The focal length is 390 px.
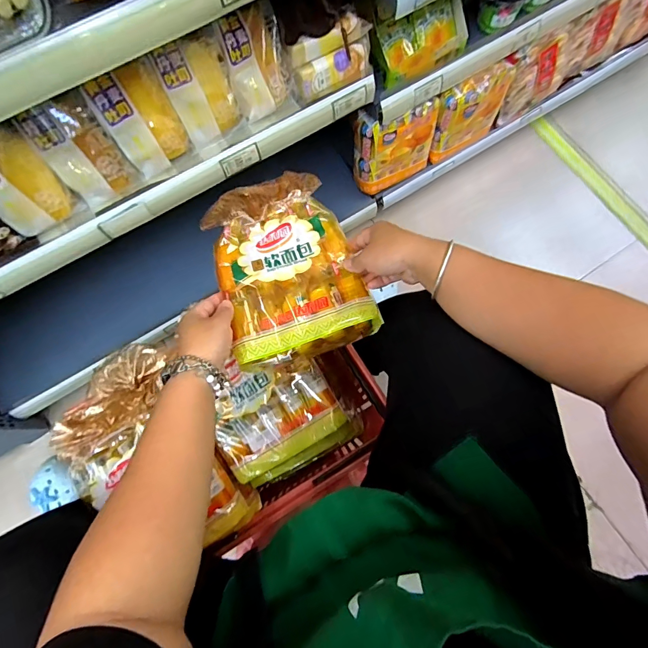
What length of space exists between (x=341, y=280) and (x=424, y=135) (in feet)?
1.61

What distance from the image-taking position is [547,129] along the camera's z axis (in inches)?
42.33

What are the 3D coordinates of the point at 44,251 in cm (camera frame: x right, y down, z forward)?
(-39.9, -10.4, 55.6)

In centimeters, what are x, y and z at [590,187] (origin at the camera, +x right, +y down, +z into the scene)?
(71.6, -36.8, 105.2)

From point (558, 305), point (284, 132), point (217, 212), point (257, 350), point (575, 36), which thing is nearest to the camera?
point (558, 305)

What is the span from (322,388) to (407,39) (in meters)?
0.63

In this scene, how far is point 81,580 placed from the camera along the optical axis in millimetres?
272

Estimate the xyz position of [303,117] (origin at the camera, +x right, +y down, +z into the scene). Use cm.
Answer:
(-3.2, -32.4, 61.4)

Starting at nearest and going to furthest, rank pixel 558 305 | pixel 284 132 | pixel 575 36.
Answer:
pixel 558 305 < pixel 284 132 < pixel 575 36

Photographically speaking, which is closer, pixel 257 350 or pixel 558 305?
pixel 558 305

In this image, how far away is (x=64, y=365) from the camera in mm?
933

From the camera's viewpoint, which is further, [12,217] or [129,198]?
[129,198]

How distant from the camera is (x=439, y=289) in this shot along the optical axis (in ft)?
1.30

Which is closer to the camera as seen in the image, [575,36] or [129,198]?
[129,198]

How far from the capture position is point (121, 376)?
0.62 meters

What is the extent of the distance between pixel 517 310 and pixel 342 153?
0.71 m

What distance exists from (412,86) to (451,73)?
9.4 centimetres

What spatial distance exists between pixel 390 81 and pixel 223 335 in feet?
1.83

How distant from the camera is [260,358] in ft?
1.54

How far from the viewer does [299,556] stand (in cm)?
36.3

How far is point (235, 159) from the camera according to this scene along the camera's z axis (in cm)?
59.9

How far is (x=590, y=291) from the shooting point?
332mm

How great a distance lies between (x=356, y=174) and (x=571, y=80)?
65.8 centimetres
